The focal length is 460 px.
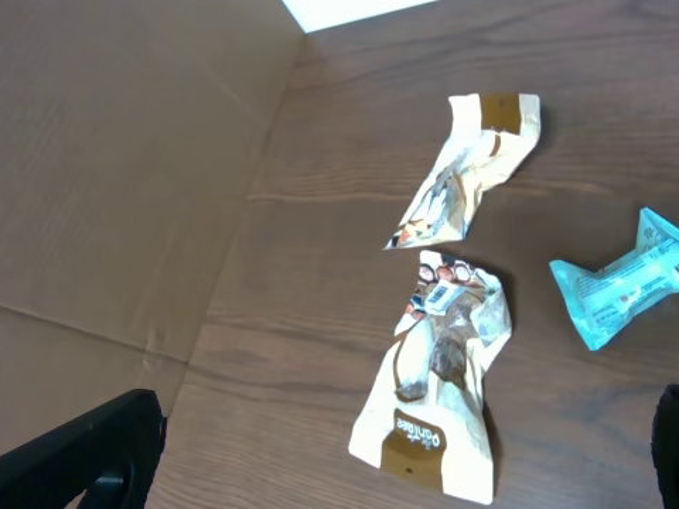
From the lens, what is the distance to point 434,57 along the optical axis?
644 millimetres

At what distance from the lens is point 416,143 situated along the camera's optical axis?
0.596 m

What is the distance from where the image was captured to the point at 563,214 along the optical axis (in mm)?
455

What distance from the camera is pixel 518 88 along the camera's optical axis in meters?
0.548

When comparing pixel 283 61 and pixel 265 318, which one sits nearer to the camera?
pixel 265 318

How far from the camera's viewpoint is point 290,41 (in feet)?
2.650

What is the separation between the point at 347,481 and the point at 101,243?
14.91 inches

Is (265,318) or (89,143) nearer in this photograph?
(89,143)

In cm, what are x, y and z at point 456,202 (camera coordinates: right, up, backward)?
(12.7, 5.6, -49.1)

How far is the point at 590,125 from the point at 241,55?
512mm

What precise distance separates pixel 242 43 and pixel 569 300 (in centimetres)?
60.0

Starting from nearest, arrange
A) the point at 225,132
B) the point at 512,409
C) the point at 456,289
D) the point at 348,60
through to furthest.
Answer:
the point at 512,409
the point at 456,289
the point at 225,132
the point at 348,60

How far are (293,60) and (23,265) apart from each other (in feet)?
1.759

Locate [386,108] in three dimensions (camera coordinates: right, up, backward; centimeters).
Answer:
(6.9, 20.8, -65.1)

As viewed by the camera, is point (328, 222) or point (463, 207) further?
point (328, 222)

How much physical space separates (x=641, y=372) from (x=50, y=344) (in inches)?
22.67

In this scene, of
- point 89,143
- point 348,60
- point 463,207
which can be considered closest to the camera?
point 463,207

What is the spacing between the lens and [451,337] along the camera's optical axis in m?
0.426

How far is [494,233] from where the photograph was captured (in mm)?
487

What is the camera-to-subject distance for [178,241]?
2.074 feet

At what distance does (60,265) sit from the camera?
51.4cm

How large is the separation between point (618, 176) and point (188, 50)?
559 millimetres

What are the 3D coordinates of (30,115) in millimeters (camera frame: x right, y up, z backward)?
(-310, 140, -488)
